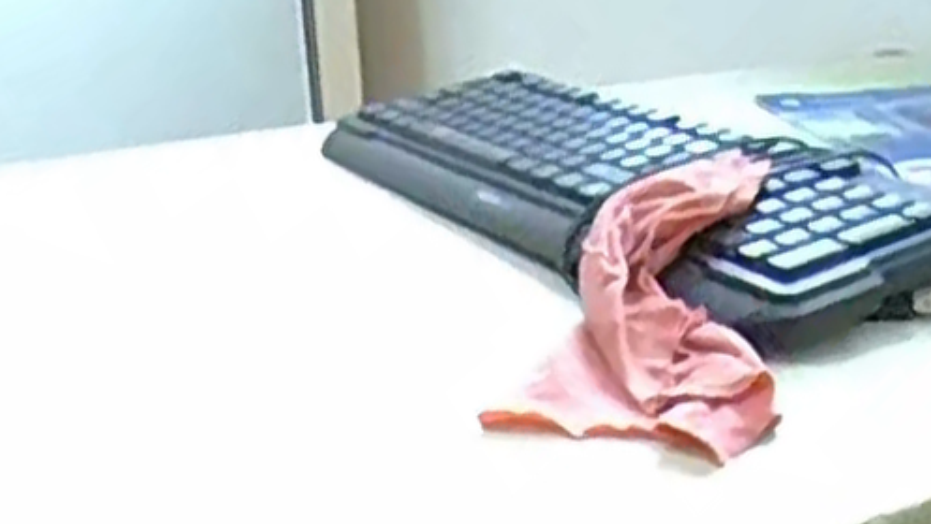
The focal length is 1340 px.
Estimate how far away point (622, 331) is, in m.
0.535
